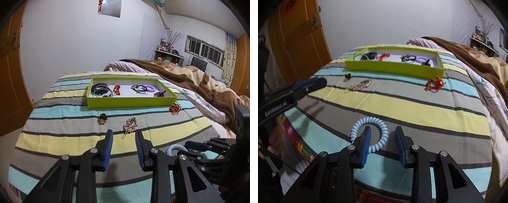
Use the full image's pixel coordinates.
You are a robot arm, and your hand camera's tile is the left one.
(1) i need the depth for the green tray at <131, 102>
Tell me briefly.
Solution: The depth is 257mm.
(2) Give me the range from the camera to the point at <172, 75>. Tell me briefly.
Solution: Around 715mm.
(3) How far does the gold hair clip at <130, 125> lie from the point of view of this shot? Tell me briefly.
Solution: 213mm, roughly.
(4) 2000mm — is the brown blanket at <195, 81> closer than that to the camera? Reply YES or NO.
Solution: YES
(5) What is the distance between the camera and the point at <187, 126>? Tell me briefly.
Solution: Looks like 222mm.
(6) Work out how far the point at <171, 43> is from the camera's viewpoint. Tell me briefly.
Solution: 2023mm or so.
(7) Where along the depth axis is the point at <66, 118>, counting from the camera? Tell me briefly.
Solution: It's roughly 206mm from the lens.
